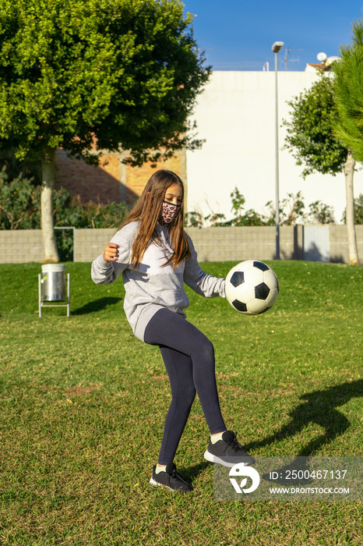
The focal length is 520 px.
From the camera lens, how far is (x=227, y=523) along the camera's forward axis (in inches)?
108

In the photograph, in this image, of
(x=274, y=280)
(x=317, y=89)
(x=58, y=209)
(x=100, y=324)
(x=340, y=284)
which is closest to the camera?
(x=274, y=280)

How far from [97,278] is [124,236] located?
30cm

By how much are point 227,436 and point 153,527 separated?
62 cm

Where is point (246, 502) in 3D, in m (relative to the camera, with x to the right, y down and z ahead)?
(0.37, 1.32, 2.98)

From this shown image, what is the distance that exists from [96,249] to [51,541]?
1879cm

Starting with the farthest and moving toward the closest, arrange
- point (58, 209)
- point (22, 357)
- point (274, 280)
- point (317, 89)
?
point (58, 209) > point (317, 89) > point (22, 357) > point (274, 280)

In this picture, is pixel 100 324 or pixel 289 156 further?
pixel 289 156

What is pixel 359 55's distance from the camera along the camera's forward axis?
25.0ft

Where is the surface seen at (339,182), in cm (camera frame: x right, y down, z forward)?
(1022, -588, 3372)

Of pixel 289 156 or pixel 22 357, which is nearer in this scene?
pixel 22 357

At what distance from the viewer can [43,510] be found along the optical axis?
9.58ft

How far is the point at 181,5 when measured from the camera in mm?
17641

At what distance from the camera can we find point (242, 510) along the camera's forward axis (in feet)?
9.50

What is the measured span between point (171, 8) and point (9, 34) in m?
5.43

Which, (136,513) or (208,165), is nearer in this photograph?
(136,513)

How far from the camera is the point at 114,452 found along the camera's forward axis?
3.75 meters

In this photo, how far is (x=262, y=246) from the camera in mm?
22516

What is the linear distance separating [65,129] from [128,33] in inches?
140

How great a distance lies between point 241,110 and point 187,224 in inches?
488

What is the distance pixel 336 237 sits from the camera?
2294 cm

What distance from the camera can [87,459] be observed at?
3.64 meters

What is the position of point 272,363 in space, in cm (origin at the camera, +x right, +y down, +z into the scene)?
(118, 118, 678)
